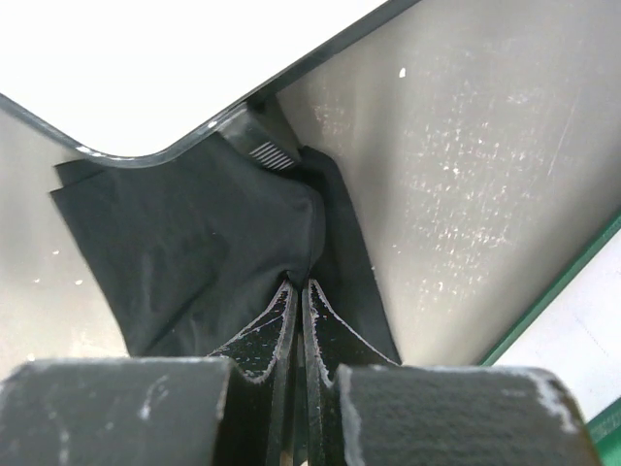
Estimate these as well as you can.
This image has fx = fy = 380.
Question: Which one is closer to the lens, the spot at (127, 116) or the spot at (249, 236), in this image?
Answer: The spot at (127, 116).

Question: From the camera's point of view, which is nearer: the spot at (185, 33) or the spot at (16, 206)?
Answer: The spot at (185, 33).

Question: How far back from the lens is the spot at (239, 142)? Round it. Don't use digits.
Answer: Thirteen centimetres.

Question: How much extra depth does the spot at (188, 260) have over the spot at (556, 192)? Round it. Don't use digits.
Answer: Five centimetres.

Question: Any idea how far the spot at (188, 260) is from the spot at (16, 206)? Round it. Don't use digits.
Answer: Ten centimetres.

